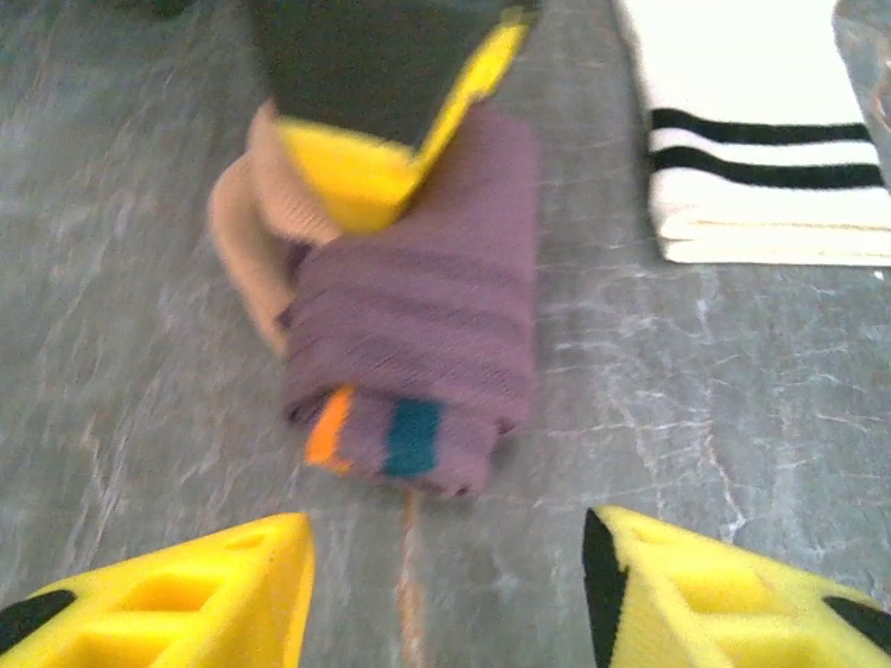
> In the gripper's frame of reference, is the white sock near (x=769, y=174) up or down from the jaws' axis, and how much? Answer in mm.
It's 42 millimetres up in the gripper's frame.
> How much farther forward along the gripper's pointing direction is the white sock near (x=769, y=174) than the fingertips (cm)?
That'd be 11.4 centimetres.
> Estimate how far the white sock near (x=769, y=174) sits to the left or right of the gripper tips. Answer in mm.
From here, 105 millimetres to the right.
